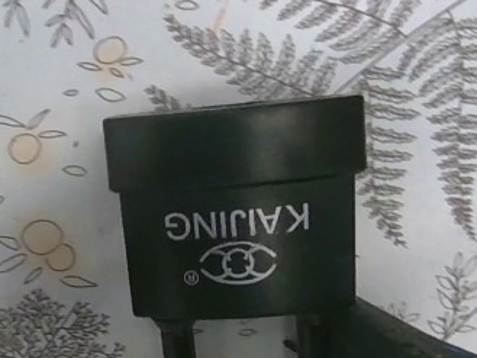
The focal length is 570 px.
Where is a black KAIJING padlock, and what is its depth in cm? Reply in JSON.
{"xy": [237, 193], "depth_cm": 12.1}
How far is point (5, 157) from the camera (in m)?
0.151
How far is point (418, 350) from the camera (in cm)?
10.1
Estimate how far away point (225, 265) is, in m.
0.126
